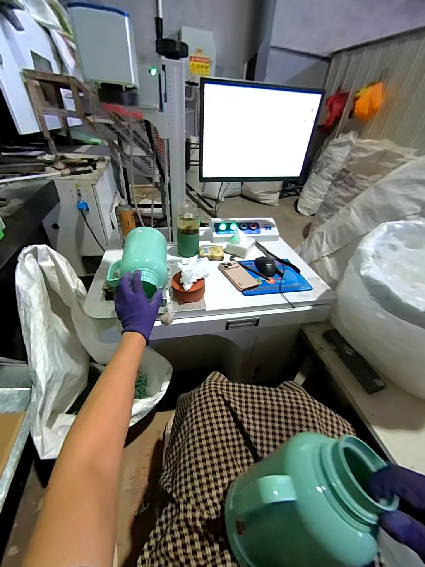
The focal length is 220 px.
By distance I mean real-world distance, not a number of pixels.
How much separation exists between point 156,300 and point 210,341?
75.4cm

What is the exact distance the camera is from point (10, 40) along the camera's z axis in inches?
48.17

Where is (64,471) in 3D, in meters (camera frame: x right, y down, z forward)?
(-0.184, 0.234, 0.271)

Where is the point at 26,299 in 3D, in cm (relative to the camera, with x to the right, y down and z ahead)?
(-61.8, 5.5, 72.3)

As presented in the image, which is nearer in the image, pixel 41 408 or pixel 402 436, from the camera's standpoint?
pixel 402 436

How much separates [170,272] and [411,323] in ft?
2.044

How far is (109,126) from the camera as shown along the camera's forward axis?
1.726 meters

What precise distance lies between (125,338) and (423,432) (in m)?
0.731

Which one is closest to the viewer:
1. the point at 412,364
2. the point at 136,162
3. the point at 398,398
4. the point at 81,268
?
the point at 412,364

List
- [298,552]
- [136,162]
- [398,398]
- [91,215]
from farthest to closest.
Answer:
[136,162] → [91,215] → [398,398] → [298,552]

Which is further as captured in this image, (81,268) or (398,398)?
(81,268)

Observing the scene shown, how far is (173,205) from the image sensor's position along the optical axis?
808mm

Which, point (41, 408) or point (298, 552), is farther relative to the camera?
point (41, 408)

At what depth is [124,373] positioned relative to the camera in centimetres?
40.6

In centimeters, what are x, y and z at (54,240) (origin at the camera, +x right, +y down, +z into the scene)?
(-91.9, -25.1, 126.6)

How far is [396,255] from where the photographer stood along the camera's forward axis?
0.564 m

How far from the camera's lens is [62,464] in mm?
279

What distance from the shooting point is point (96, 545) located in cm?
21.0

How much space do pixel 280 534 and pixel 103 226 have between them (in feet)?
4.630

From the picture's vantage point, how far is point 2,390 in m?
0.767

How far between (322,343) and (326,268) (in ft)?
1.435

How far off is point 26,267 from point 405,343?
1.143 m

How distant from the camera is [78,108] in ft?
4.703
